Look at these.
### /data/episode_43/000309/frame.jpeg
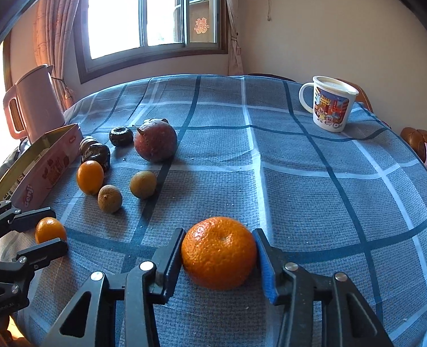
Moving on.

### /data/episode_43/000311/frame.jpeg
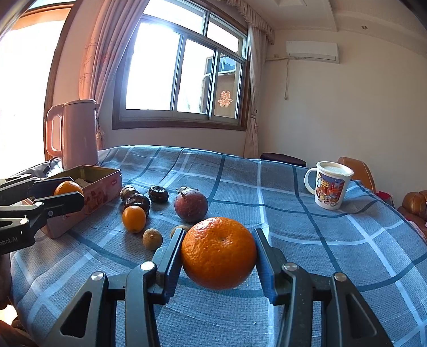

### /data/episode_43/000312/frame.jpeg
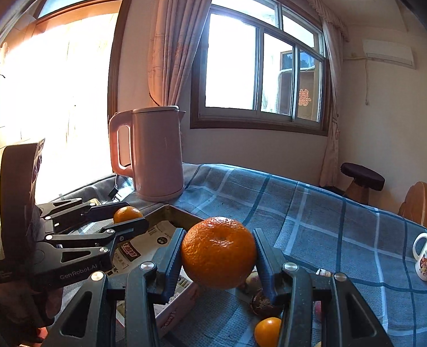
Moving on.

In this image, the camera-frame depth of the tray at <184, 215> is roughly 30 cm.
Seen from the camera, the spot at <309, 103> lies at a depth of 180 cm.
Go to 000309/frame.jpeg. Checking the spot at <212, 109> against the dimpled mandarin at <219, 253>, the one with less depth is the dimpled mandarin at <219, 253>.
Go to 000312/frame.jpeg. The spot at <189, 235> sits 10 cm from the camera.
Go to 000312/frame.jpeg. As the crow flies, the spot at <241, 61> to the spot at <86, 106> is 122 cm.
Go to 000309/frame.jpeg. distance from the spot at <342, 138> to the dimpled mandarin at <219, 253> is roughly 32 cm
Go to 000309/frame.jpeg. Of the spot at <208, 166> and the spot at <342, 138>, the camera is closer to the spot at <208, 166>.
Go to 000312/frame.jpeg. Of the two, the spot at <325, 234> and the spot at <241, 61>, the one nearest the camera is the spot at <325, 234>.
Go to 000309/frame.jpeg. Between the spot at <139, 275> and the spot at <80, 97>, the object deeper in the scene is the spot at <80, 97>.
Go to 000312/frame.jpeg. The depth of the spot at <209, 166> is 51 cm.
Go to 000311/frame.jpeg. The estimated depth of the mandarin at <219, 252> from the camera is 8 cm.
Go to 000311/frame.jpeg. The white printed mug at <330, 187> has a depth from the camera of 32 cm.
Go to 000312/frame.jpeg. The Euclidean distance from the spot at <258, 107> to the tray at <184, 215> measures 136 cm.
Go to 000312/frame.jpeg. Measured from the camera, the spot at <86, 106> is 83 cm away.
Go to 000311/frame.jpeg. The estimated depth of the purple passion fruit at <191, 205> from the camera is 24 cm.
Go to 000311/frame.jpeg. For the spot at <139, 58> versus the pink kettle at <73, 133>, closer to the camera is the pink kettle at <73, 133>.
